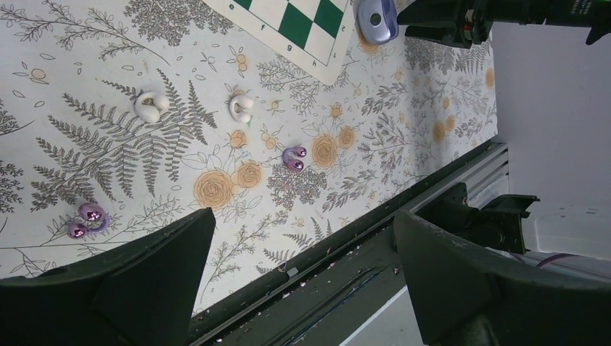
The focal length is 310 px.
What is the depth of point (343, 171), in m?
0.410
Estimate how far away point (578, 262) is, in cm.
59.1
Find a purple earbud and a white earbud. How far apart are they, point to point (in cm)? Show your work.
Purple earbud: pixel (92, 213), depth: about 23.8 cm
White earbud: pixel (149, 112), depth: about 25.7 cm
Offset in the image plane: about 8.9 cm
Depth offset = 25.7 - 23.8 = 1.9 cm
Total distance = sqrt(offset in the image plane^2 + depth offset^2) = sqrt(8.9^2 + 1.9^2) = 9.1 cm
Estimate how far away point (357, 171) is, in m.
0.426
